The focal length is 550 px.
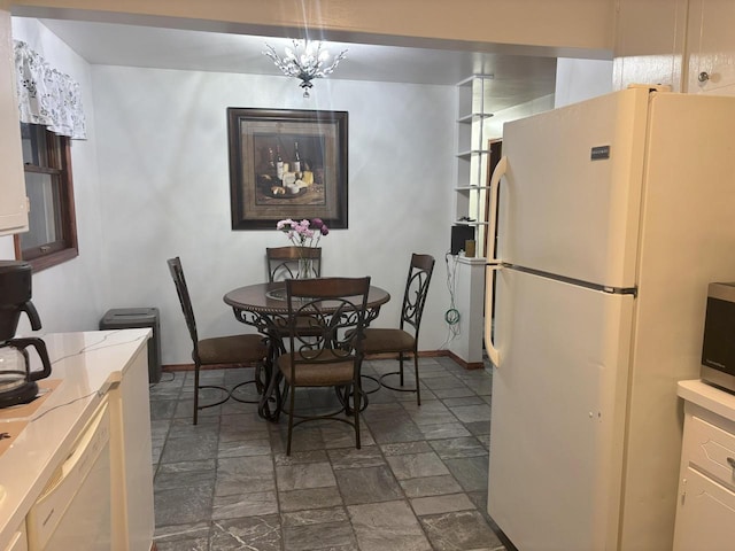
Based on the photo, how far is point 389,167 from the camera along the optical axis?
466 cm

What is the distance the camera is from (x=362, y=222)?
183 inches

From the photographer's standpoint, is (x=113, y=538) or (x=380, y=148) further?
(x=380, y=148)

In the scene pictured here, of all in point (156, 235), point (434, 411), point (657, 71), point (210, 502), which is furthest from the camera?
point (156, 235)

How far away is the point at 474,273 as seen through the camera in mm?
4453

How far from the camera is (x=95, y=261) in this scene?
4.07 metres

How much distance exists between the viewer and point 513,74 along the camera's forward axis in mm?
4234

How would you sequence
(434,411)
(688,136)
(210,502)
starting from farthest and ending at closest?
(434,411)
(210,502)
(688,136)

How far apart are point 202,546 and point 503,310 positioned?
155cm

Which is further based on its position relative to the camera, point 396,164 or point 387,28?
point 396,164

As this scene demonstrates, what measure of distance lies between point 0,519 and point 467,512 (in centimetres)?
202

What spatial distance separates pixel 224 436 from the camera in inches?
129

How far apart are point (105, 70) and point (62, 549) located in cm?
383

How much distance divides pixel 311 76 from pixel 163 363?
2.58 m

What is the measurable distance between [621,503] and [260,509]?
1.57 meters

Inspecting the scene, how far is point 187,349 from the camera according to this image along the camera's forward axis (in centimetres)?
450

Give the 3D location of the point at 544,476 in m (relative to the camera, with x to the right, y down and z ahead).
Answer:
(0.60, 0.69, 1.86)

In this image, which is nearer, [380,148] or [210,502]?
[210,502]

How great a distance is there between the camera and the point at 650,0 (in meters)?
2.20

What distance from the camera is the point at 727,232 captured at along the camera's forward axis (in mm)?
1608

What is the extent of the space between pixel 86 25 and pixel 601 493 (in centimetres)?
342

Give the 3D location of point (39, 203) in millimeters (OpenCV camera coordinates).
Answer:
(-1948, -426, 3254)

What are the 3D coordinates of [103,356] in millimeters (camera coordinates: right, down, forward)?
(-879, 270, 1827)
